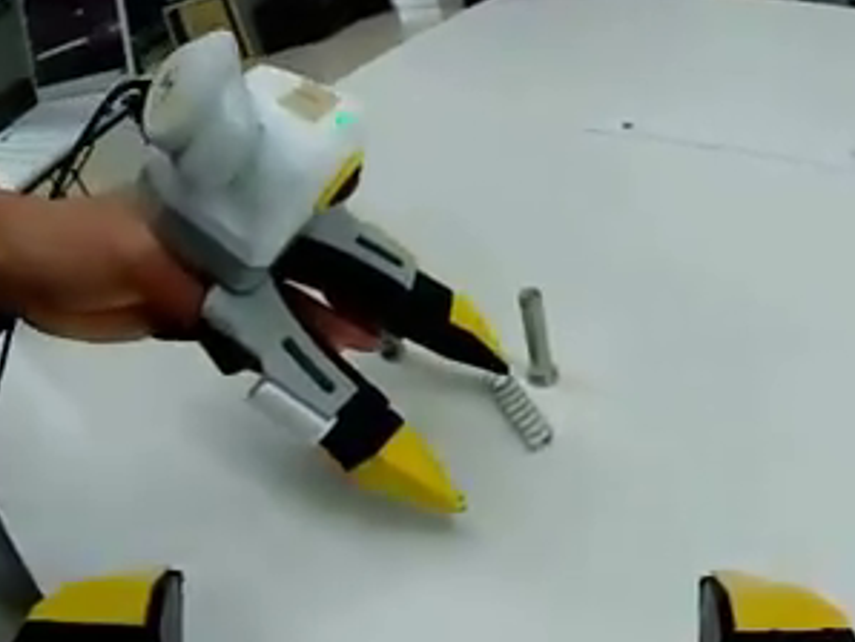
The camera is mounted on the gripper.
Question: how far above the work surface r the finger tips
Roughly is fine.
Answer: 116 millimeters

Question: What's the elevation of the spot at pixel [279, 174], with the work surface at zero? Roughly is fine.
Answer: 171 millimeters

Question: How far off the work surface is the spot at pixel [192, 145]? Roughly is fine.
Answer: 191 millimeters

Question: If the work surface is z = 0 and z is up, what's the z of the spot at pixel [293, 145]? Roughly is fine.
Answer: 177 millimeters

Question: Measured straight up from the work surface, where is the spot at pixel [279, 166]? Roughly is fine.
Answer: 173 millimeters

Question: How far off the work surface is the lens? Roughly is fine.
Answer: 241 millimeters

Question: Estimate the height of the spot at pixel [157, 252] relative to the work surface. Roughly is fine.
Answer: 151 millimeters

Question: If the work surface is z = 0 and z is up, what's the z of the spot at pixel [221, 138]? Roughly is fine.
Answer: 190 millimeters

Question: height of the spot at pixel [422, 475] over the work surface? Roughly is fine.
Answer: 50 millimeters

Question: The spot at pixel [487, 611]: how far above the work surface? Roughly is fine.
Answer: 0 millimeters

